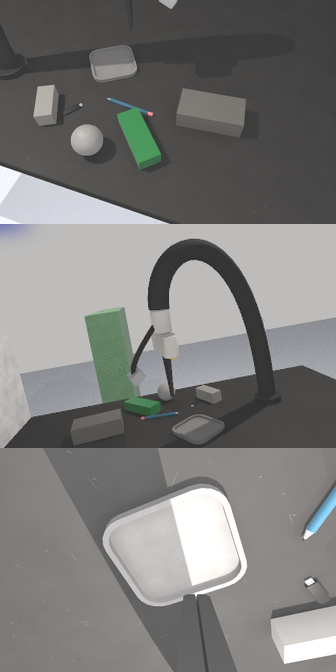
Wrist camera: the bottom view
- What lateral correction lines the TCP up with the plug? (Unit: meters) Answer in a sentence.
- Lining my fingers up with the plug takes a sideways move of 0.160m right.
- how much to move the arm left or right and up or down so it lines up with the block
(Unit: meters) Answer in a sentence.
- The sideways and vertical offset from the gripper's axis to the block is 0.161m right and 0.164m down.
- How far forward is the plug, measured from the fingertips along where the gripper points? (Unit: meters) Answer in a sentence.
- Depth-wise, along the approach, the plug lies in front of the fingers by 0.123m.
- Tell me whether the jaws would still fall short of the block once pushed 0.043m along their axis.
- Yes
